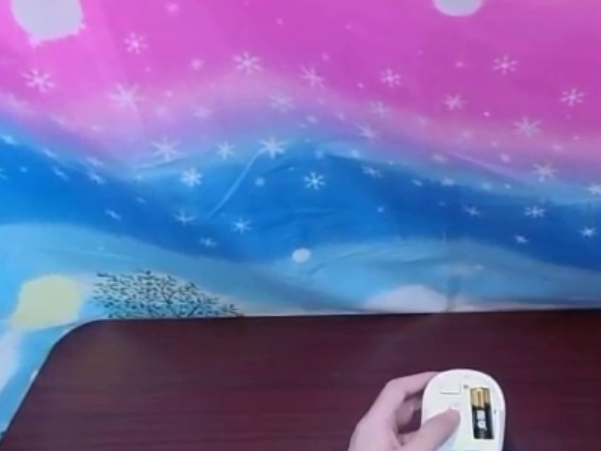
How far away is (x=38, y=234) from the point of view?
26.58 inches

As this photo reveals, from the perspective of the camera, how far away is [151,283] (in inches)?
28.41

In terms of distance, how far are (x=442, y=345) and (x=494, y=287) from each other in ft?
0.270

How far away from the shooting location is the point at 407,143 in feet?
1.666

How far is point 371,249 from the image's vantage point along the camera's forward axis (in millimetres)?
631

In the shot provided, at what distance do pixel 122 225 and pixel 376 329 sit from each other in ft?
0.839

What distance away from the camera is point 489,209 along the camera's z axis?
53.9 cm

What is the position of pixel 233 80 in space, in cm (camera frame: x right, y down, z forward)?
(-4.3, -11.2, 53.4)

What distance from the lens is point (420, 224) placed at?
610 millimetres

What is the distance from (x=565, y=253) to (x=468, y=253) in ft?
0.297

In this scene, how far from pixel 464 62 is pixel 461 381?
236 mm

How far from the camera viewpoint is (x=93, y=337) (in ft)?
2.535

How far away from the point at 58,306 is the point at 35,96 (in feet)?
0.997

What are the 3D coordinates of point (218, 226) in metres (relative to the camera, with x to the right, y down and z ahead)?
(-0.063, 0.003, 0.591)

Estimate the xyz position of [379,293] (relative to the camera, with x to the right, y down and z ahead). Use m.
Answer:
(0.074, 0.071, 0.665)

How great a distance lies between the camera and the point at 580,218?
1.661ft

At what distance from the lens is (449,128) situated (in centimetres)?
47.5
